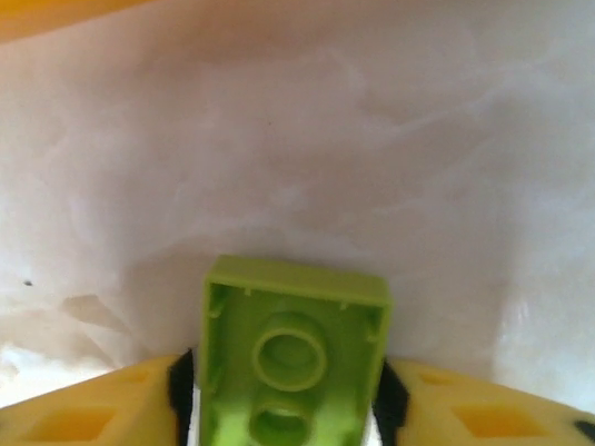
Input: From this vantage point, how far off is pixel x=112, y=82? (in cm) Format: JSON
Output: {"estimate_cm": 7.8}
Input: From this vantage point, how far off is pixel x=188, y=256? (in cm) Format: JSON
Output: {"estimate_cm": 8.8}
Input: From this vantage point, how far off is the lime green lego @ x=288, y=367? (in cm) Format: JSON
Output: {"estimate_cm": 8.5}
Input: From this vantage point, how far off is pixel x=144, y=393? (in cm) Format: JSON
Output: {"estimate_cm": 7.2}
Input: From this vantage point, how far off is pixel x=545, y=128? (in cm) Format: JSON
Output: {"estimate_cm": 7.4}
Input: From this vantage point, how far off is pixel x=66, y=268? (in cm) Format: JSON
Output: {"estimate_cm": 9.2}
